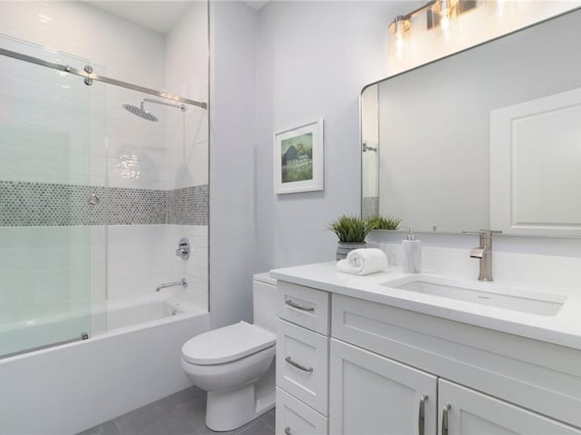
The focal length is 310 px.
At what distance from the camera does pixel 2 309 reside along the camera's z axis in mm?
1870

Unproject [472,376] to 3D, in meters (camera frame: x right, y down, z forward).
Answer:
(0.45, 0.39, 0.75)

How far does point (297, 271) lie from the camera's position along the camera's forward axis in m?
1.32

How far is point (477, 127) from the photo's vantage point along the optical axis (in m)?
1.24

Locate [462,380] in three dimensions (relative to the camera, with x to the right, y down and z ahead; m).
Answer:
(0.43, 0.41, 0.77)

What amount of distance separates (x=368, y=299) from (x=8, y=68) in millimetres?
2585

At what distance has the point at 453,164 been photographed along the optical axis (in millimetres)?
1319

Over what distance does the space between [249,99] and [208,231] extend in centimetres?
106

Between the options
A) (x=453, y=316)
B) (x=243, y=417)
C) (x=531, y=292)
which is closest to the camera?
(x=453, y=316)

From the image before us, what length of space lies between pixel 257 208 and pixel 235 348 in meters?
1.09

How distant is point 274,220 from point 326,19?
51.7 inches

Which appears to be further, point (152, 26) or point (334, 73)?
point (152, 26)

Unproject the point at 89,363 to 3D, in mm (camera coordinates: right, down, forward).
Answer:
(-1083, 786, 1691)

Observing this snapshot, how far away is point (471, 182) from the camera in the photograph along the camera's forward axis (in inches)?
49.7

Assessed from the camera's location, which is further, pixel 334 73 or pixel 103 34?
pixel 103 34

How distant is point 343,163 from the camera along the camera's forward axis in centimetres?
177

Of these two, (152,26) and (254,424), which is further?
(152,26)

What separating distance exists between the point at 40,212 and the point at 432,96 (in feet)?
8.04

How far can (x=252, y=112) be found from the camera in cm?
241

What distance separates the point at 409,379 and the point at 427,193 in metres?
0.84

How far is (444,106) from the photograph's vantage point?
1349mm

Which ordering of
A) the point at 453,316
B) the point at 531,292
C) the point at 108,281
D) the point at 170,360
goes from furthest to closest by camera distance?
1. the point at 108,281
2. the point at 170,360
3. the point at 531,292
4. the point at 453,316

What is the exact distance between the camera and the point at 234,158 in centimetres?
231
